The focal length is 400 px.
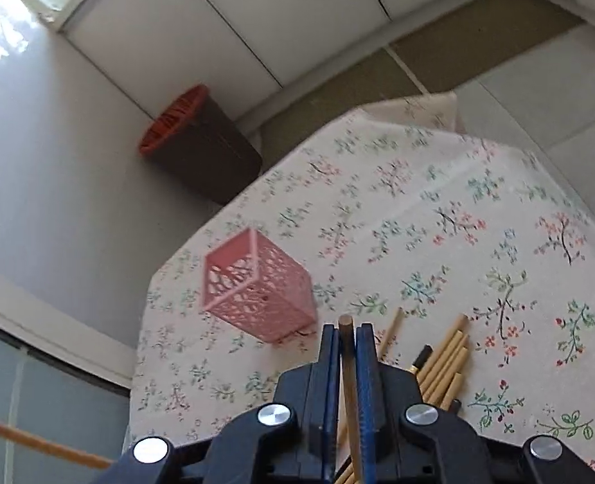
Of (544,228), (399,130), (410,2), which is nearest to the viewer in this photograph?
(544,228)

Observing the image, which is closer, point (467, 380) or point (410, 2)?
point (467, 380)

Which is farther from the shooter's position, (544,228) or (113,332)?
(113,332)

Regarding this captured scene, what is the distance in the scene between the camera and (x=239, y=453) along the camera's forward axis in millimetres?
68

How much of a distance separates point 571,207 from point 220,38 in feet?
3.437

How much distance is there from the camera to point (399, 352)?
13.15 inches

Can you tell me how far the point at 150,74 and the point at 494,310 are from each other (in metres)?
1.166

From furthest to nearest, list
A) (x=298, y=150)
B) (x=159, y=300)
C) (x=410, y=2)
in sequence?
(x=410, y=2), (x=159, y=300), (x=298, y=150)

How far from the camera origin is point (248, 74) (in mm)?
1151

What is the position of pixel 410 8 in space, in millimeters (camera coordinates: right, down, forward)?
(323, -715, 1023)

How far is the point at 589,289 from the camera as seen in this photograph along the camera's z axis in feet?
0.822

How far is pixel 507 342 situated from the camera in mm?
277

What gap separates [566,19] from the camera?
0.742 metres

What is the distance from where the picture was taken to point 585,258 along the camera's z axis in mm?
265

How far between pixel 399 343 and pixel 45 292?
0.645 metres

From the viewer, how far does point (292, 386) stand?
0.095m

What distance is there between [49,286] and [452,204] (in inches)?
27.66

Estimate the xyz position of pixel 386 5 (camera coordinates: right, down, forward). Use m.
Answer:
(0.246, -0.709, 1.012)

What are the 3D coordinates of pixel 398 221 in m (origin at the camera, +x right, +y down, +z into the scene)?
(0.107, -0.022, 0.414)

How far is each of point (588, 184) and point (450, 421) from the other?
2.182ft

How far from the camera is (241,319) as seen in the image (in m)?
0.386

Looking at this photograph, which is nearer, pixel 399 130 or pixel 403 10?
pixel 399 130

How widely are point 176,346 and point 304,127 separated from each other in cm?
79.8
